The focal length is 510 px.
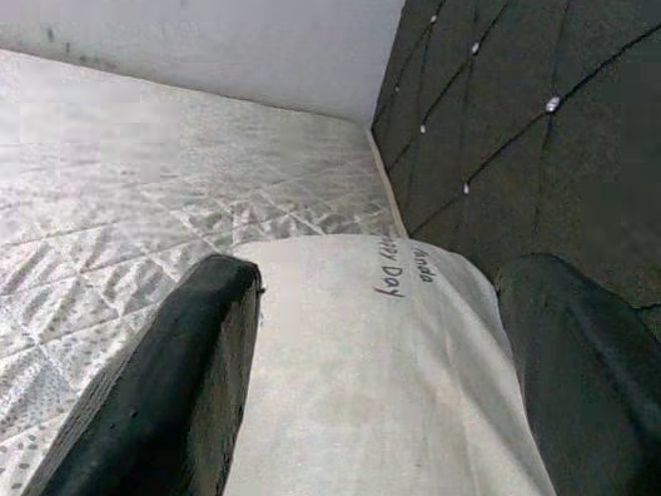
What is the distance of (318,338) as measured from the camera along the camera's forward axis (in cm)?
46.1

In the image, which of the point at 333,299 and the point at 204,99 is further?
the point at 204,99

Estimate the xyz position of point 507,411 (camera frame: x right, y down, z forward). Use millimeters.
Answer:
(144, 132, 415)

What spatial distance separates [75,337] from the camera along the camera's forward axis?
600mm

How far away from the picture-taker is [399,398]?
1.321ft

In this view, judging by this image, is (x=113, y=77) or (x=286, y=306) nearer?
(x=286, y=306)

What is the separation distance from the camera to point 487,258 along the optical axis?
0.64 m

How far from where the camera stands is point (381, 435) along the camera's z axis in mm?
377

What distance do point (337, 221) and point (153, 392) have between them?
34.51 inches

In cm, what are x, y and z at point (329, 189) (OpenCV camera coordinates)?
(-0.1, -11.7, 102.6)

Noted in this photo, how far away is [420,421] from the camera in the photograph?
38.9cm

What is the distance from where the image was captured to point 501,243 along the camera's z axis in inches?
24.13

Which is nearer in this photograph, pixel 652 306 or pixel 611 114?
pixel 652 306

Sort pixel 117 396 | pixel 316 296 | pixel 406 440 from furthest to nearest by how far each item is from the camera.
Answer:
pixel 316 296 > pixel 406 440 > pixel 117 396

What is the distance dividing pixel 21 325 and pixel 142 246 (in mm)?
201

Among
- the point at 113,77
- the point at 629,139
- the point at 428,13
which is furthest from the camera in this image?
the point at 113,77

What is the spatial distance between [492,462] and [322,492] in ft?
0.41

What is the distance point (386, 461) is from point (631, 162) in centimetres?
31.7

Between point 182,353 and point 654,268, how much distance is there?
41.8 centimetres

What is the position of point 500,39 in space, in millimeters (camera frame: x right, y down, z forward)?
(235, -288, 696)

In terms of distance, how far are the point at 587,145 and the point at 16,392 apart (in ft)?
2.03

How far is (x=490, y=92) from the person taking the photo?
700 millimetres

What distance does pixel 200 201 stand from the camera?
89.0cm
